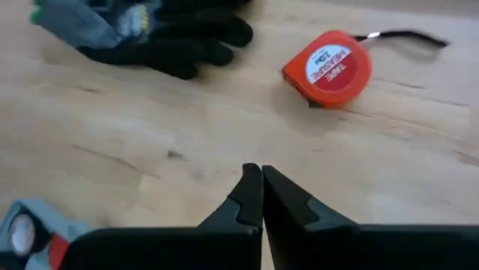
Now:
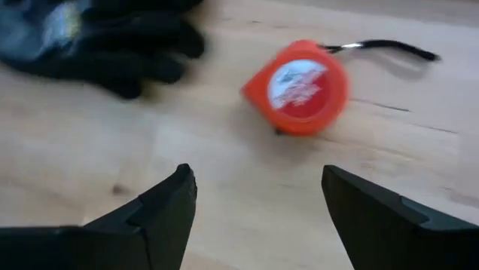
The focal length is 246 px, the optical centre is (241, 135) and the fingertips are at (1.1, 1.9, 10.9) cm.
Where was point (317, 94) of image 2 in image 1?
[345, 72]
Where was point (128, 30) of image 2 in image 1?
[190, 24]
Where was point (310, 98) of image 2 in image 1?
[339, 75]
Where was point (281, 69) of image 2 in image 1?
[316, 52]
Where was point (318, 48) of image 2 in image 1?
[348, 36]
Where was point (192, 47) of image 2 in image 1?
[242, 36]
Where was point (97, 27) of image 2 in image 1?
[166, 21]
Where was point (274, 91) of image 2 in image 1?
[310, 69]
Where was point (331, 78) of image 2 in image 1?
[357, 60]
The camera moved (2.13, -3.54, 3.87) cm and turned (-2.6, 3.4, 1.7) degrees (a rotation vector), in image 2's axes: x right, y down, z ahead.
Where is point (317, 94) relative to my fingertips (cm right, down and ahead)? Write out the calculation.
Match in image 1: (345, 72)
Lens distortion: small
With the camera's turn undone = (345, 72) rotated by (2.6, -3.4, -1.7) degrees = (327, 59)
Shift in y = 59 − 94 = -35 px
Pixels from centre = 59 − 135 = -76 px
Depth = (focal length × move down − pixels from centre × move ahead) ÷ shift = (246 × (-3.54) − (-76) × 3.87) ÷ (-35) = (-870.84 − (-294.12)) ÷ (-35) = -576.72 ÷ (-35) = 16.5 cm
Right of the camera = (x − centre x) × depth ÷ focal length = (317 − 241) × 16.5 ÷ 246 = 5.1 cm
Down from the camera = (y − centre y) × depth ÷ focal length = (94 − 135) × 16.5 ÷ 246 = -2.8 cm
Offset = (right, down, depth) − fingertips = (5.1, -2.8, 16.5) − (1.1, 1.9, 10.9) = (4.0, -4.7, 5.6) cm
Between the fingers? no
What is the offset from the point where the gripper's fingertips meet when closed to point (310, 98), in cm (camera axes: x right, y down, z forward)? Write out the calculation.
Match in image 1: (339, 75)
Lens distortion: small
With the camera's turn undone = (339, 75) rotated by (2.6, -3.4, -1.7) degrees = (322, 62)
Shift in y = 62 − 98 = -36 px
Pixels from centre = 62 − 135 = -73 px
Depth = (focal length × move down − pixels from centre × move ahead) ÷ shift = (246 × (-3.54) − (-73) × 3.87) ÷ (-36) = (-870.84 − (-282.51)) ÷ (-36) = -588.33 ÷ (-36) = 16.3 cm
Right of the camera = (x − centre x) × depth ÷ focal length = (310 − 241) × 16.3 ÷ 246 = 4.6 cm
Down from the camera = (y − centre y) × depth ÷ focal length = (98 − 135) × 16.3 ÷ 246 = -2.5 cm
Offset = (right, down, depth) − fingertips = (4.6, -2.5, 16.3) − (1.1, 1.9, 10.9) = (3.5, -4.4, 5.4) cm
Between the fingers? no
